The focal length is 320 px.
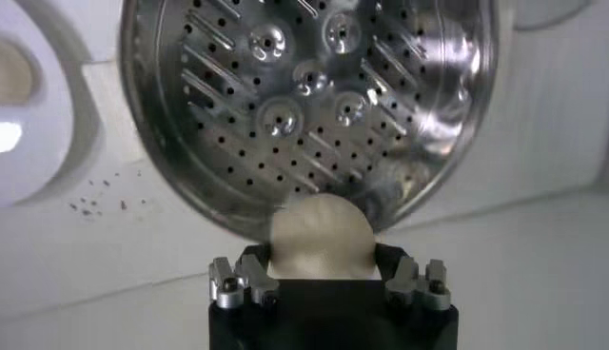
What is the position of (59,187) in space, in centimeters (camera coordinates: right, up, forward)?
(-36.4, -1.3, 45.8)

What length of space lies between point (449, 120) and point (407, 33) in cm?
9.5

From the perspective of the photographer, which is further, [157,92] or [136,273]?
[136,273]

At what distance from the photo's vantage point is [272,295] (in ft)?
0.488

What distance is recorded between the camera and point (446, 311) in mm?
149

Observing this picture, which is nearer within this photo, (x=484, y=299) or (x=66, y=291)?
(x=484, y=299)

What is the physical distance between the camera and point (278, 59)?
0.301m

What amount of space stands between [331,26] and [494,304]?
39.5 centimetres

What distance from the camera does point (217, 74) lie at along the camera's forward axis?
0.299 metres

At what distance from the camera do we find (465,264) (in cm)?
48.1

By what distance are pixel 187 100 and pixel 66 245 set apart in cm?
37.4

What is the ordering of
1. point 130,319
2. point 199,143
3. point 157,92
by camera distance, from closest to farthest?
point 157,92 → point 199,143 → point 130,319

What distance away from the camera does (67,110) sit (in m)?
0.399

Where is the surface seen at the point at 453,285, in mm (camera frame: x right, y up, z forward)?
(207, -153, 448)

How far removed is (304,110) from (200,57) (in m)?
0.111

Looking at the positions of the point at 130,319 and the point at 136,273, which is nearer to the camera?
the point at 130,319

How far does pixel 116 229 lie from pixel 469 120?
514mm

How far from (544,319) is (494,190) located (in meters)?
0.265

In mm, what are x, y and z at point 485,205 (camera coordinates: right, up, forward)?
(338, -52, 597)

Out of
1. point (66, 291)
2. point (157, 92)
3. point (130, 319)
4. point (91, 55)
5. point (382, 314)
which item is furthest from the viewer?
point (66, 291)

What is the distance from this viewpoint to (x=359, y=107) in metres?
0.330

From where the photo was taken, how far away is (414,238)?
1.851 feet

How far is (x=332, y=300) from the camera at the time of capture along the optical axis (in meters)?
0.155
